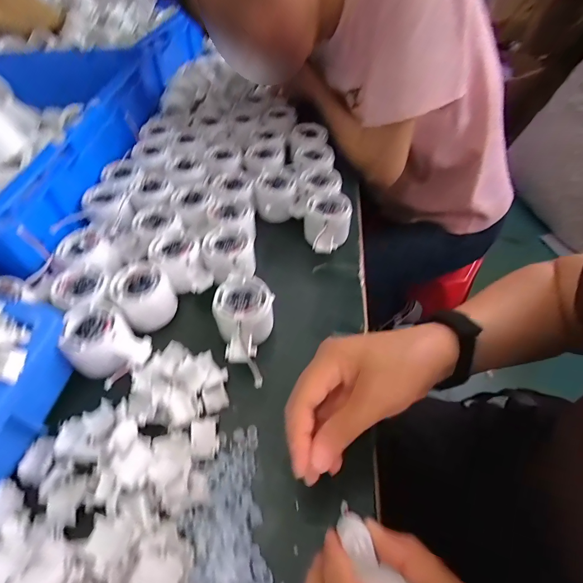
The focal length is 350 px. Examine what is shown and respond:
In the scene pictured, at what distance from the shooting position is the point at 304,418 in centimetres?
23.0

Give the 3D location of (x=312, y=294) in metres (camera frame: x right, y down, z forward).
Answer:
(0.025, 0.004, 0.427)

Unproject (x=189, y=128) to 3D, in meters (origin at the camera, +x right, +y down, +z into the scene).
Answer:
(-0.173, -0.278, 0.601)

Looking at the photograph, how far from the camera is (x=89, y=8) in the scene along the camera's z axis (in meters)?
0.726

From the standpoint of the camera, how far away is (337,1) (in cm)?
51.6

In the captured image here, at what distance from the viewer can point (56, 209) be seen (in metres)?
0.412

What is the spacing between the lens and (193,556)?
0.812 feet

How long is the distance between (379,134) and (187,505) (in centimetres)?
52.1

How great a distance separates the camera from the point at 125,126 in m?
0.556

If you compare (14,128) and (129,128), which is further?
(129,128)

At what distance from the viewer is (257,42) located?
53.4cm

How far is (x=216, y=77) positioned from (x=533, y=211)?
1.421 m

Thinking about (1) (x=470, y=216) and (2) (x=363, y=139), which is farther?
(1) (x=470, y=216)

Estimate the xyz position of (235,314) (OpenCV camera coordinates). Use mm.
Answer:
(-54, 23, 337)

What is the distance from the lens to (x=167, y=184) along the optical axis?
1.593 ft

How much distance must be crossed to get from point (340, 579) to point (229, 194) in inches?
16.21

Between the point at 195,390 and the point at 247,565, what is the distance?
0.463ft

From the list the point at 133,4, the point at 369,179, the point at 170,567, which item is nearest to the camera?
the point at 170,567

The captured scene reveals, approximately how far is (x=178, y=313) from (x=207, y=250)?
8.3cm

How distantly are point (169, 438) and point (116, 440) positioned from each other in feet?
0.141

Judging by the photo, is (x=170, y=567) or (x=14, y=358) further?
(x=14, y=358)

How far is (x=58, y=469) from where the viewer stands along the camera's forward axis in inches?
10.81

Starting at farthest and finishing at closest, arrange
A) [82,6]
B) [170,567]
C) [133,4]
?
1. [133,4]
2. [82,6]
3. [170,567]
